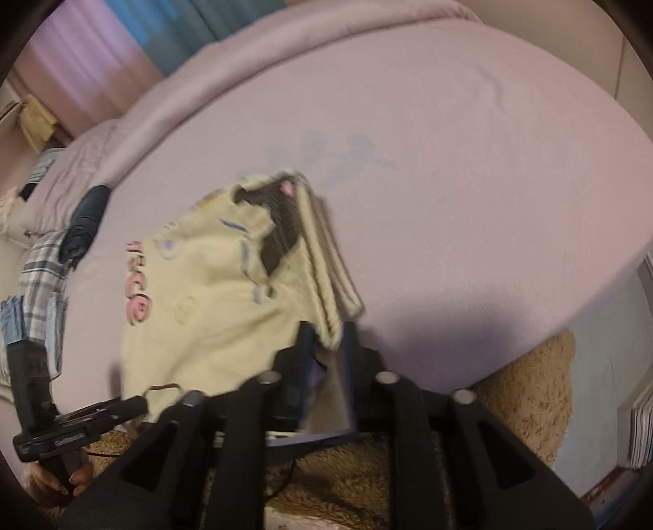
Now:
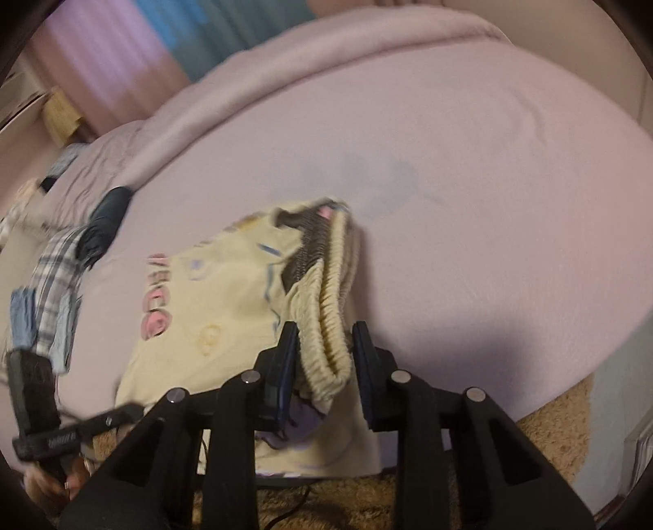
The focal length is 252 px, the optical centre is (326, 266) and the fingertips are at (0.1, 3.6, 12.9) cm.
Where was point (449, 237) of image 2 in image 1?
[403, 199]
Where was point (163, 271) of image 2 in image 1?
[139, 256]
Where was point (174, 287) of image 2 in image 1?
[149, 270]
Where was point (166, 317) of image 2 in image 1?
[147, 300]
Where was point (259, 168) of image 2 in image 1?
[227, 153]
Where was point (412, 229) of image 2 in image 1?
[368, 194]
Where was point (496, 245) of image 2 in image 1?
[450, 205]
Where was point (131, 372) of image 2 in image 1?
[121, 358]
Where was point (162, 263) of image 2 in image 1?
[137, 250]
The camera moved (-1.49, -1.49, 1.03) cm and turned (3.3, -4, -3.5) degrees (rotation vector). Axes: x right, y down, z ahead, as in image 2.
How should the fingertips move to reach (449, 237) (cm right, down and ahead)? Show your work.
Same point in image 1: (403, 199)
Lens distortion: too large to triangulate
Depth ≈ 14.9 cm
Right of the camera ≈ 8.0 cm
Down from the camera ≈ -1.9 cm
Offset = (right, down, depth) - fingertips = (8.0, -1.9, 14.9) - (0.1, 3.6, 12.9) = (7.9, -5.5, 2.0) cm
Would closing now pinch that exact spot? no
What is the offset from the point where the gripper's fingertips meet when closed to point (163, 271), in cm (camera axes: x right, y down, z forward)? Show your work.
Same point in image 1: (139, 256)
Lens distortion: too large to triangulate
Depth ≈ 24.4 cm
Right of the camera ≈ -18.8 cm
Down from the camera ≈ 0.6 cm
Offset = (right, down, depth) - fingertips = (-18.8, 0.6, 24.4) - (0.1, 3.6, 12.9) = (-18.9, -3.0, 11.5) cm
Would closing now pinch that exact spot? no
